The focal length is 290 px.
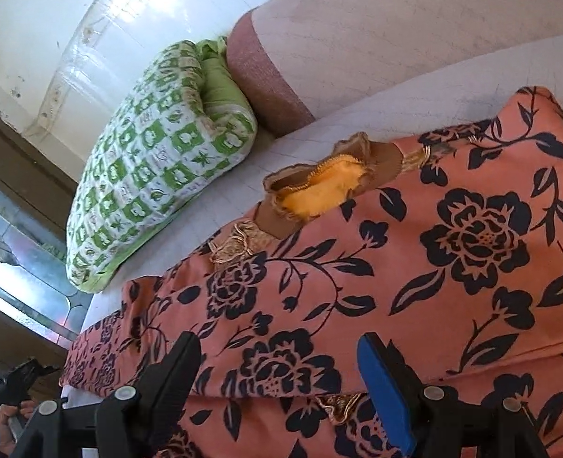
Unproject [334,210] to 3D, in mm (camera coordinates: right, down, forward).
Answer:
(41, -14, 219)

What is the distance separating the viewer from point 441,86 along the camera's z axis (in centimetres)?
28.1

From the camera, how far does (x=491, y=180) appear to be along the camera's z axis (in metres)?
0.149

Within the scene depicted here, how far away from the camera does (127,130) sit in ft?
1.328

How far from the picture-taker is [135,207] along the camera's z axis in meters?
0.415

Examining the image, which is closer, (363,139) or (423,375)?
(423,375)

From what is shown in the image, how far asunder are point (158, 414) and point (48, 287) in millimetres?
1032

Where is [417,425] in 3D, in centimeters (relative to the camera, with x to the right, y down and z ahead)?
(3.8, 5.2, 5.8)

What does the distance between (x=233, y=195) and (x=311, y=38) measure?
0.268 metres

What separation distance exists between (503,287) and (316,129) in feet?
1.090

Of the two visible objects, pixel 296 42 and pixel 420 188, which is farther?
pixel 296 42

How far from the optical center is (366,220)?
194mm

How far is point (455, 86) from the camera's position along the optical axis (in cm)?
26.5

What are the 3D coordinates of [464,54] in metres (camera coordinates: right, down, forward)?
(0.265, -0.263, 0.297)

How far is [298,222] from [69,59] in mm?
971

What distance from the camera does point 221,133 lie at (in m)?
0.375

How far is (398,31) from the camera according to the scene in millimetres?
314

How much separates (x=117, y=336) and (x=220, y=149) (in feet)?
1.031

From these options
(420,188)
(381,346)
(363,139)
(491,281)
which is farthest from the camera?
(363,139)

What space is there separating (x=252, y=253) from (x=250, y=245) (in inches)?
0.42

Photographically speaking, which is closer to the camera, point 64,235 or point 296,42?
point 296,42

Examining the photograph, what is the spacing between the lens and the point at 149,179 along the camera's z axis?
39.8 centimetres

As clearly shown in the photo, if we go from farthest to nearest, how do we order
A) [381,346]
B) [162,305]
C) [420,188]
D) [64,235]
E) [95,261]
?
[64,235] → [95,261] → [162,305] → [420,188] → [381,346]
